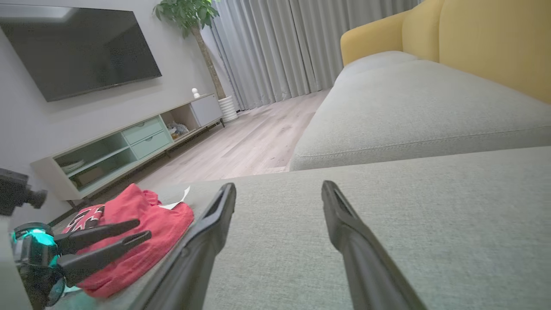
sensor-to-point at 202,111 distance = 274 centimeters.
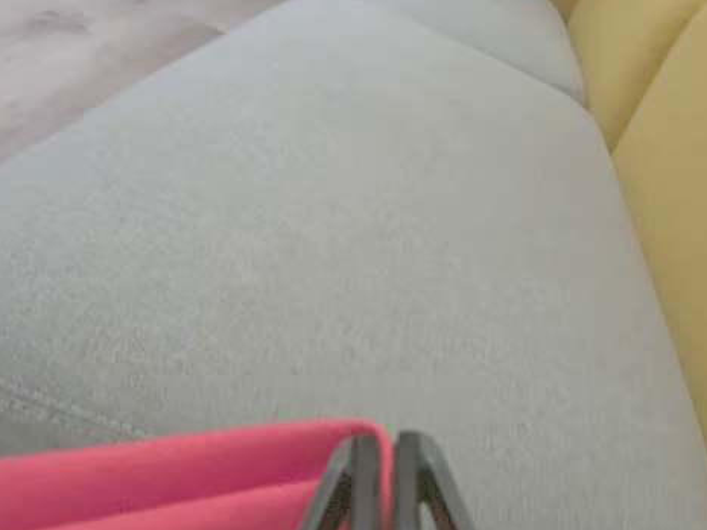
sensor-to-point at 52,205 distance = 47 centimeters.
